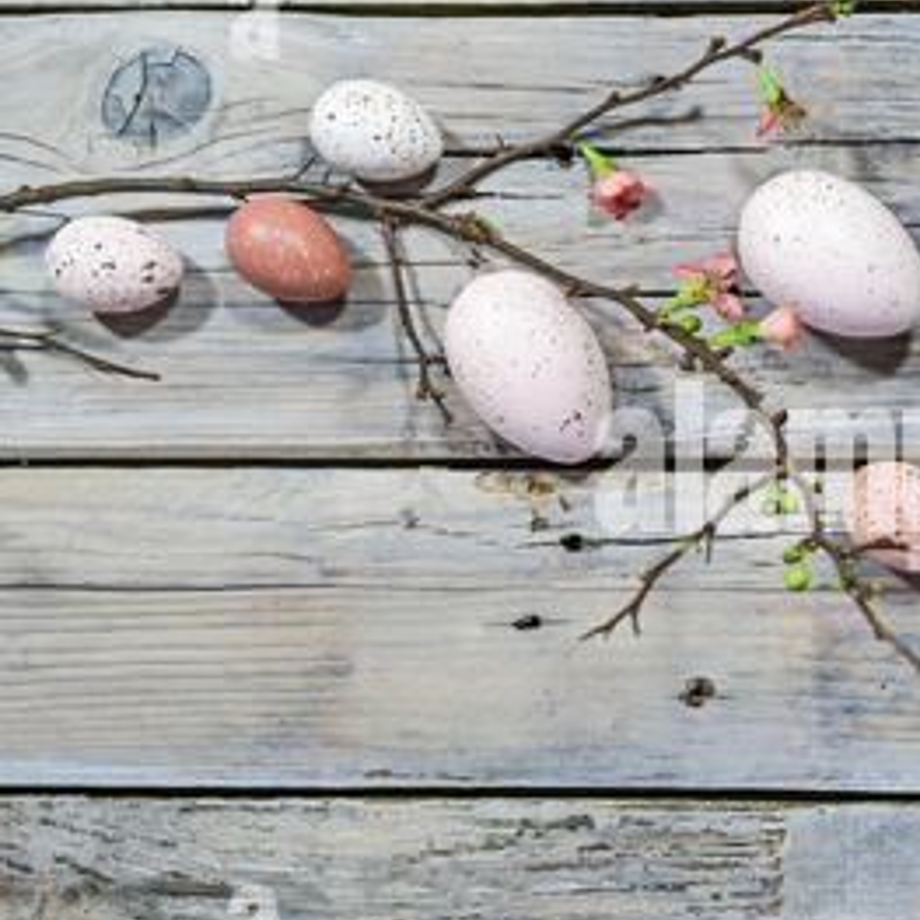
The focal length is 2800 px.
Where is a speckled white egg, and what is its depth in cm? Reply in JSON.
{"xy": [529, 365], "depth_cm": 77.9}
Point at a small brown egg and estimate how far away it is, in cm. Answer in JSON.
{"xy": [288, 250], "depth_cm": 79.2}
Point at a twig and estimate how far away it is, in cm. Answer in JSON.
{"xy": [746, 50], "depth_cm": 80.9}
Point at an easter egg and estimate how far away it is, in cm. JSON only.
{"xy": [834, 257], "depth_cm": 78.0}
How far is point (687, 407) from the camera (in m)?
0.821
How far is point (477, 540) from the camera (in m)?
0.824
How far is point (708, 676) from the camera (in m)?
0.823
